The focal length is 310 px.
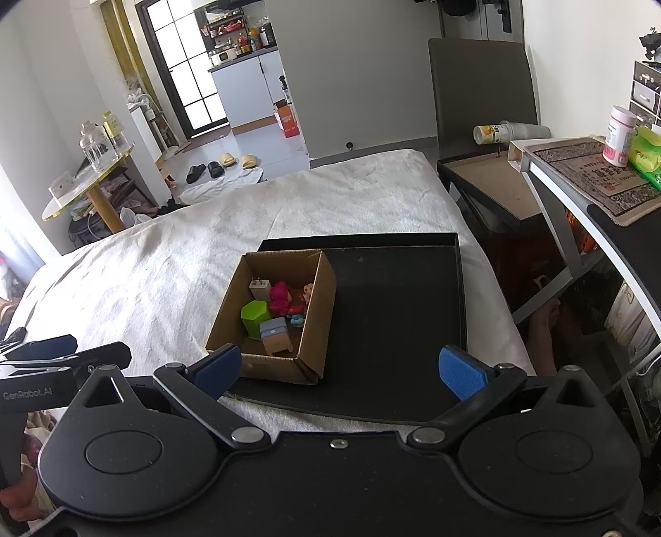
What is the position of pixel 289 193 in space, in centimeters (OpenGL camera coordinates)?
(-14.0, 22.4, -84.8)

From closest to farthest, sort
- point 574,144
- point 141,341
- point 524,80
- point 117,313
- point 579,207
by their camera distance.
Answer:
1. point 579,207
2. point 574,144
3. point 141,341
4. point 117,313
5. point 524,80

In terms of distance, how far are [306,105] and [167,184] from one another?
54.48 inches

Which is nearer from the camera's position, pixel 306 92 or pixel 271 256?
pixel 271 256

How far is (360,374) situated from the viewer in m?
0.446

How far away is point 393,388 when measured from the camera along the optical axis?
42.1 cm

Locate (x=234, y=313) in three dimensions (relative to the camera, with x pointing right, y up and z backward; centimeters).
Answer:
(-17.7, -7.0, -49.3)

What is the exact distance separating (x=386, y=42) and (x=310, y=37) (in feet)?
1.346

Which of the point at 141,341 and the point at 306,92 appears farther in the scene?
the point at 306,92

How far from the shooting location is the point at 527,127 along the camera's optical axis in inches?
30.71

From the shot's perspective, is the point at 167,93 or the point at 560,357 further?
the point at 167,93

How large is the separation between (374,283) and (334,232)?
19.1 centimetres

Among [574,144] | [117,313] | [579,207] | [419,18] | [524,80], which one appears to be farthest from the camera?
[419,18]

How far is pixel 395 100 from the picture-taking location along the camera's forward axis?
1.554m

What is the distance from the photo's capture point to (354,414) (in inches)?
15.89

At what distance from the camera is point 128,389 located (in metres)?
0.065

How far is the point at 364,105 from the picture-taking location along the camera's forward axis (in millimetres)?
1580

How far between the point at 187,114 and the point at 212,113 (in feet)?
1.108

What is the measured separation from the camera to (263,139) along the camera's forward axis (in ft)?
8.170

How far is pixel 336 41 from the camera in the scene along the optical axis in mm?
1292

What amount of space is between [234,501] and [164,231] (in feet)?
3.430

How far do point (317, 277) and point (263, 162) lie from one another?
76.20 inches

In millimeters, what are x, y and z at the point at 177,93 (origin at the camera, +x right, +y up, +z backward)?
(-1877, 2083, -2748)
